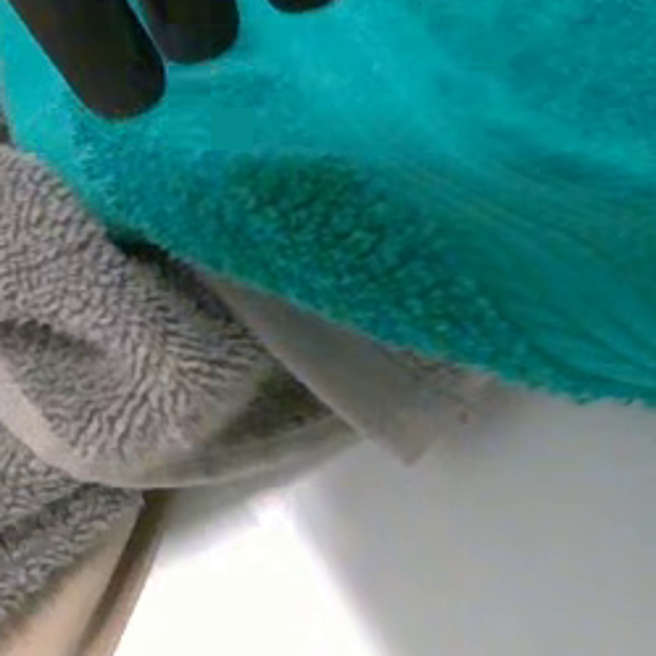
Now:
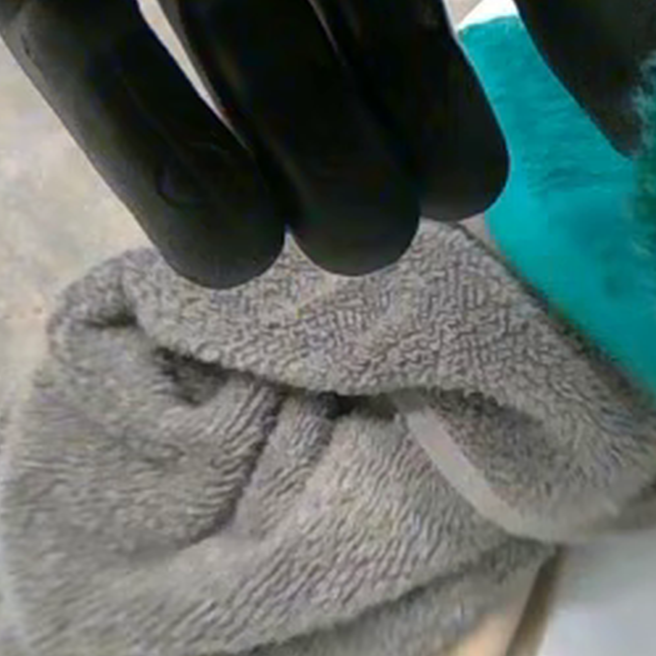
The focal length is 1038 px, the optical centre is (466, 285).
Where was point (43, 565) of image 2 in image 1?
out of view
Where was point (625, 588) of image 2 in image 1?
[218, 536]
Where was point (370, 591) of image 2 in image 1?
out of view
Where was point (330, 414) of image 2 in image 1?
out of view
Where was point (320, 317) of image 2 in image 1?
out of view
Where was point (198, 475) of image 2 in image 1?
out of view
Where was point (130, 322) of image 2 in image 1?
out of view
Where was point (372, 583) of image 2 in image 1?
out of view
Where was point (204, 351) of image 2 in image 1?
out of view
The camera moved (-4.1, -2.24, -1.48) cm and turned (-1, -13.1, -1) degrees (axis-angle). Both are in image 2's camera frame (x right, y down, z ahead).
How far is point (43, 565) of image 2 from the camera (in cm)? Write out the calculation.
Match in image 1: out of view, so can't triangulate
Depth by eye ≈ 25.3 cm
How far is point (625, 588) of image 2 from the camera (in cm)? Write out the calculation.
Match in image 1: (218, 536)
Lens distortion: small
With the camera's turn undone = (218, 536) rotated by (1, 13.1, 1) degrees = (456, 508)
Parallax in x = 456 - 625 = -169 px
Pixels from centre = 456 - 466 = -10 px
Depth = (focal length · move right - pixels from centre · move ahead) / parallax = (1038 · (-4.1) - (-10) · (-1.48)) / (-169) = (-4255.8 - 14.8) / (-169) = -4270.6 / (-169) = 25.3 cm
